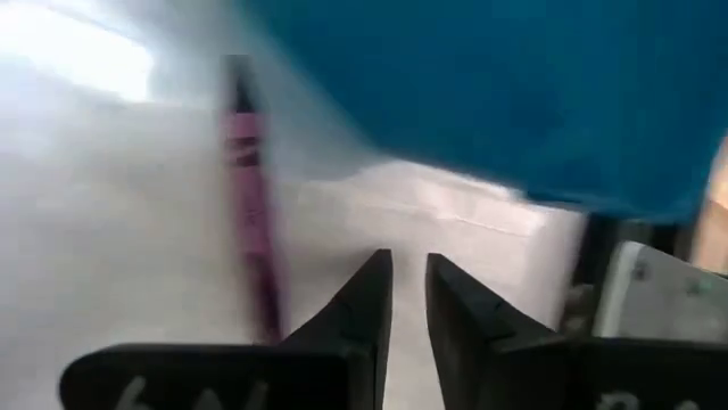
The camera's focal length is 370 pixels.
**Question:** Which is closer to where the photo was taken from, pixel (531, 279) or pixel (312, 193)? Reply in plain English.
**Answer:** Pixel (312, 193), by the look of it.

**Question:** What's the z-distance of pixel (237, 116) from the camera (centimetres)? Reply in plain English.
**Answer:** Around 9.5 centimetres.

**Question:** Please report the distance between the lens and pixel (284, 51). I need it in centimetres. Reply in plain English.
**Answer:** 9.8 centimetres.

**Question:** Please tell me the depth of pixel (504, 316) as seen from the camera. I need it in centimetres. Reply in plain English.
**Answer:** I'd say 6.7 centimetres.

**Question:** how far away is pixel (237, 116) from pixel (504, 316)
I need it in centimetres. Reply in plain English.
**Answer:** Somewhere around 7.8 centimetres.

**Question:** So how far away from us is pixel (130, 304) in this picture (centimetres)? Reply in plain English.
**Answer:** 8.8 centimetres.

**Question:** Compute the norm of the vector from pixel (284, 51) to pixel (232, 165). I need it in centimetres. Reply in plain English.
**Answer:** They're about 3.3 centimetres apart.

